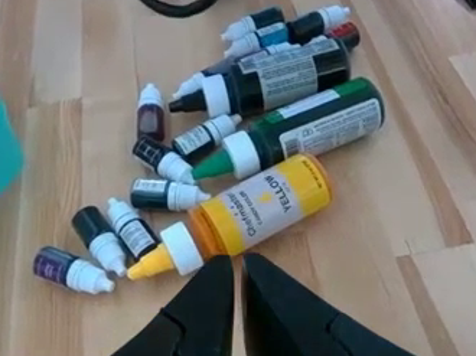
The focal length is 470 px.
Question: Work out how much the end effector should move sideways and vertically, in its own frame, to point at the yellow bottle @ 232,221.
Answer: Right: 0.9 centimeters and down: 4.1 centimeters.

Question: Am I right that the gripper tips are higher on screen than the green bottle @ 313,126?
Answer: No.

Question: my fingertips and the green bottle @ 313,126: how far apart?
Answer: Approximately 18.3 centimeters.

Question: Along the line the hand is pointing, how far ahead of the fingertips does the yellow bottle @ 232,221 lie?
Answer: 13.1 centimeters.

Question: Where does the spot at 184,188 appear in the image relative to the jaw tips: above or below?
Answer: Above.

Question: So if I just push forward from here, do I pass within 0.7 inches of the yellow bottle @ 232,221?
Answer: no

